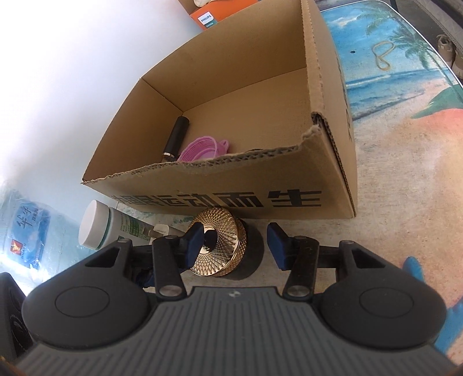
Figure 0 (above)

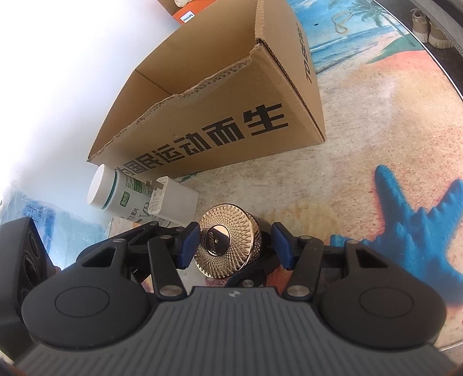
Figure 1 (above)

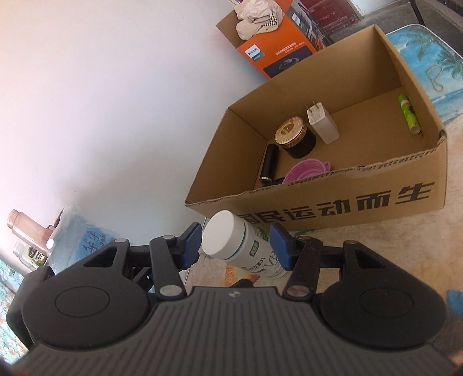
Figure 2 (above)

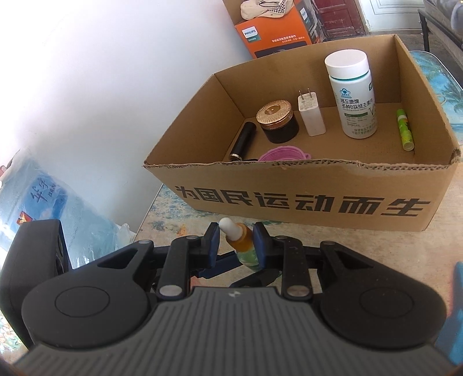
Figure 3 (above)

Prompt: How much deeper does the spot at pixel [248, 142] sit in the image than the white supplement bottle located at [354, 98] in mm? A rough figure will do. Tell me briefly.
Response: Just about 147 mm.

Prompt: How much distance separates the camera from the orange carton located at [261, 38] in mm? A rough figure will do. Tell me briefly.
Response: Approximately 1103 mm.

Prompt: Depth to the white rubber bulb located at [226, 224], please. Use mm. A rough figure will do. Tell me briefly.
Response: Somewhere near 138 mm.

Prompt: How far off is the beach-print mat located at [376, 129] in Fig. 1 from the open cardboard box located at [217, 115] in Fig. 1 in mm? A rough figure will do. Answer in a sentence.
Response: That's roughly 133 mm.

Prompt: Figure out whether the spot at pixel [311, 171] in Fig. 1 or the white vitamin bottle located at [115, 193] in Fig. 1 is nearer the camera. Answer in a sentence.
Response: That's the spot at pixel [311, 171] in Fig. 1.

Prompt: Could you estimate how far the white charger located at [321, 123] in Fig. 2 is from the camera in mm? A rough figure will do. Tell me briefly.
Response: Roughly 287 mm from the viewpoint.

